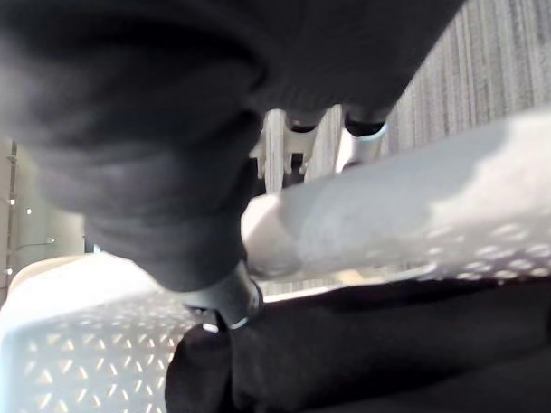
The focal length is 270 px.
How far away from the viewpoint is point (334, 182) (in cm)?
8.9

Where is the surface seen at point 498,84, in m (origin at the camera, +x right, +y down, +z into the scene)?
(0.406, -0.222, 0.509)

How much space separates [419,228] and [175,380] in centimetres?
13.2

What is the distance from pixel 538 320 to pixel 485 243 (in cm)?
4.4

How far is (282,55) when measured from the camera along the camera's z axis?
0.170ft

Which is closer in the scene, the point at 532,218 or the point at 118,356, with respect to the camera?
the point at 532,218

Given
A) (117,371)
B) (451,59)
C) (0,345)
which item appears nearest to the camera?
(0,345)

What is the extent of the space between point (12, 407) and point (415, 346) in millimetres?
186

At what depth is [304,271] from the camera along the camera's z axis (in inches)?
4.08

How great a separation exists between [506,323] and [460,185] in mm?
69

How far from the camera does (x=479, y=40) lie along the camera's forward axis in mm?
536

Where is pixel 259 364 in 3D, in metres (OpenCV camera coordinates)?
(-0.007, 0.066, 0.110)

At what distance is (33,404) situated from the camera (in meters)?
0.127

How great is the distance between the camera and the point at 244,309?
103 mm

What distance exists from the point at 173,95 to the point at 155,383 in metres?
0.187

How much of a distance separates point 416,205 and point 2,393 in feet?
0.629

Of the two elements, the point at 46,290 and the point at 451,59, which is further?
the point at 451,59

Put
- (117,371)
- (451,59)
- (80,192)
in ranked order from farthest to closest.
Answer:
1. (451,59)
2. (117,371)
3. (80,192)

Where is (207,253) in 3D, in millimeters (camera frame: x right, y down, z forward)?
(-18, 12, 70)

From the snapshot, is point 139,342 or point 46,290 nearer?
point 46,290

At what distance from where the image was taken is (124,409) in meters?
0.157

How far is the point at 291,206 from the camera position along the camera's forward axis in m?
0.093

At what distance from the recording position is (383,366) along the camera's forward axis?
10.4 cm
